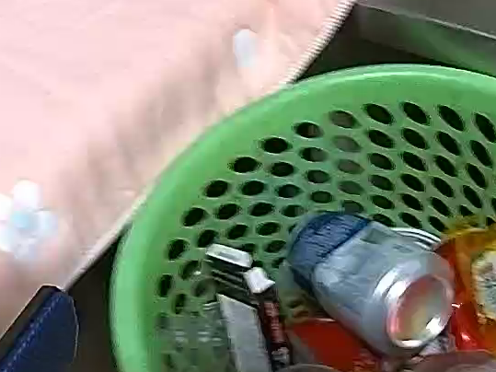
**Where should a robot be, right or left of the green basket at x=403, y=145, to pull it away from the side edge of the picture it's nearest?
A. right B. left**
B.

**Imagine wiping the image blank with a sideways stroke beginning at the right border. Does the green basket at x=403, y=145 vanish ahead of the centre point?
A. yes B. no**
A.

